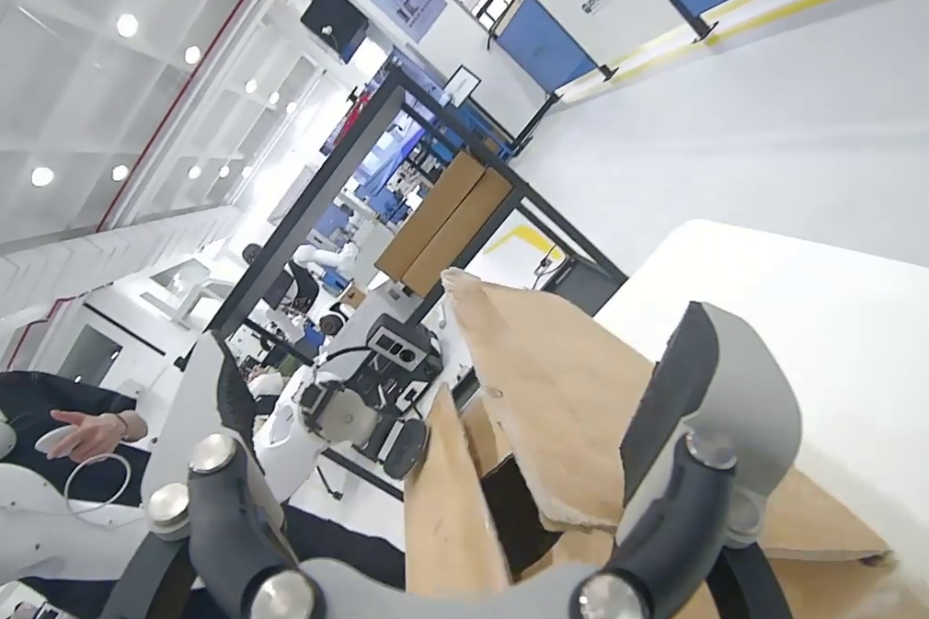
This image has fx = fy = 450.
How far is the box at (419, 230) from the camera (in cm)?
89.4
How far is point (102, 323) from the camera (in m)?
4.04
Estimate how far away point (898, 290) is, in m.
0.33
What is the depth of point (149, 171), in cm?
482.1
